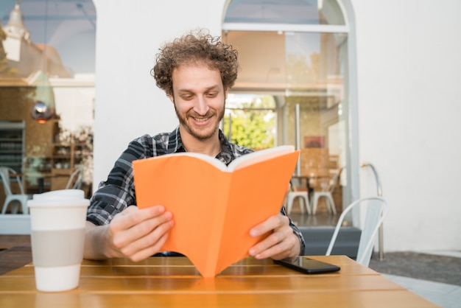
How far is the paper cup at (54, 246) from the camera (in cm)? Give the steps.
Edges: (57, 190), (65, 290)
Physical size parallel to the image plane: about 17.8 cm
Size in the image = sqrt((65 - 57)^2 + (290 - 190)^2) = 100 px
Focal length: about 380 px
Distance = focal length * physical size / size in the image = 380 * 17.8 / 100 = 67.6 cm
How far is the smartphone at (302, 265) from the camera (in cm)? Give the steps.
Edges: (273, 260), (340, 268)
Physical size parallel to the image plane: about 16.0 cm
Size in the image = sqrt((340 - 273)^2 + (268 - 260)^2) = 67 px
Distance = focal length * physical size / size in the image = 380 * 16.0 / 67 = 90.7 cm
